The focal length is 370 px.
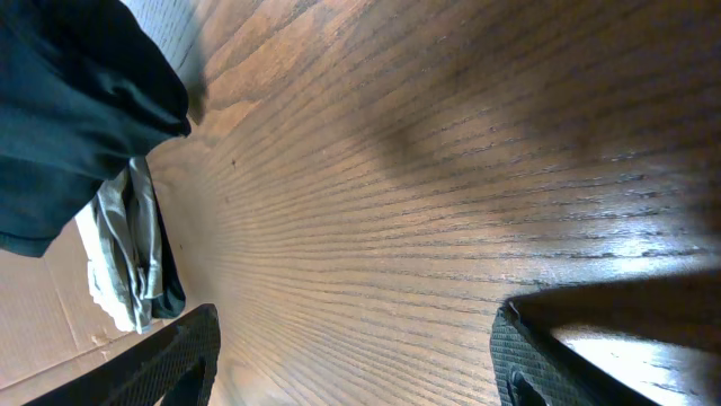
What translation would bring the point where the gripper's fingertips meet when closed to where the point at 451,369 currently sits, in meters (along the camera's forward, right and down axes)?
(0.020, 0.030, 0.018)

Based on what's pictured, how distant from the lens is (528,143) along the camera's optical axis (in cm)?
7.8

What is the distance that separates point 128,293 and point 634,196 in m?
0.55

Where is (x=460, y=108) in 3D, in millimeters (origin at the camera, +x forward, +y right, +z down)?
(89, 25, -22)

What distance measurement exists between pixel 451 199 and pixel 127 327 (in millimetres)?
555

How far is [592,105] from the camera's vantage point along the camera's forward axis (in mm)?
67

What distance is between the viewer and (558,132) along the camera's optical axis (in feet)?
0.24

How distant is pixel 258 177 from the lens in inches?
7.70

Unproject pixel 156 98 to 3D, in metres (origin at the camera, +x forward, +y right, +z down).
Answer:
(0.197, -0.109, -0.056)

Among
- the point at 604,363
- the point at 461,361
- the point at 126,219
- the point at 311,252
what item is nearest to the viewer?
the point at 604,363

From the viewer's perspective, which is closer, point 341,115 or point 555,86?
point 555,86

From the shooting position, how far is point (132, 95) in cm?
19.1

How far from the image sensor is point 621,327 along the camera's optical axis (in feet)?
0.24

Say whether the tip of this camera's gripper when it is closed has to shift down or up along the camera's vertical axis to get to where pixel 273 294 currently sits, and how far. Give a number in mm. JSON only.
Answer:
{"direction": "down", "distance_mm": 23}

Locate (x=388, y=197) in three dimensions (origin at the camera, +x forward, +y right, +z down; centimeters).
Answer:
(11.8, 1.0, -0.1)

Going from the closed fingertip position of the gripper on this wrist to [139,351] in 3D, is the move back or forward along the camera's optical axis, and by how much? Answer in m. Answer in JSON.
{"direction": "back", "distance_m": 0.028}

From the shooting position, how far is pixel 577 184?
0.07 metres

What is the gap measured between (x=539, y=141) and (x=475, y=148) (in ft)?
0.05

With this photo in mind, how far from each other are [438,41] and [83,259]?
977mm

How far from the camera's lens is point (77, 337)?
80.0 cm

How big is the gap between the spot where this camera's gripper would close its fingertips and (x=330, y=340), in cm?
9.0

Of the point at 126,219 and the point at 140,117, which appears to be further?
the point at 126,219

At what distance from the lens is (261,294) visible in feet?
0.79

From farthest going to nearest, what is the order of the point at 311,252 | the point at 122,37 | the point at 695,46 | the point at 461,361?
the point at 122,37
the point at 311,252
the point at 461,361
the point at 695,46

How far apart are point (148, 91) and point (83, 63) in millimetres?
29

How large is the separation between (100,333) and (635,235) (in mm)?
1030
